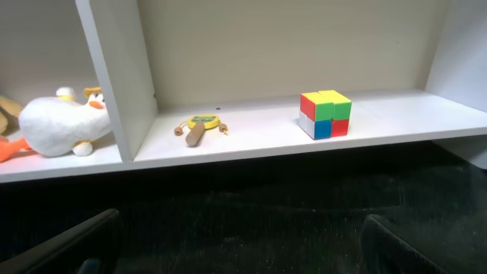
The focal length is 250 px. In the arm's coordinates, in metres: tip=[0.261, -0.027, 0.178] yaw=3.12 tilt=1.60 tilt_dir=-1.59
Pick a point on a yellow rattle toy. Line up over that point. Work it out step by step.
Yellow rattle toy: at (200, 122)
Going straight down, the gripper lands: below the image
Offset right in the image ≈ -0.075 m
Offset up in the image ≈ 0.277 m
Image right, in the arm's axes = (cos(yaw), sin(yaw)) = (cos(3.12), sin(3.12)) = (-1.000, 0.022)
Image up, in the arm's axes = (-sin(yaw), cos(yaw)) = (-0.022, -1.000)
Move = offset right × image right + offset up × image up = -0.075 × (-1.000, 0.022) + 0.277 × (-0.022, -1.000) = (0.069, -0.279) m
Goal = tip + move = (0.261, -0.027) + (0.069, -0.279) = (0.330, -0.306) m
Distance to move = √(0.069² + (-0.279)²) = 0.287 m
Already lined up (within 0.02 m)? 0.287 ≥ 0.02, so no
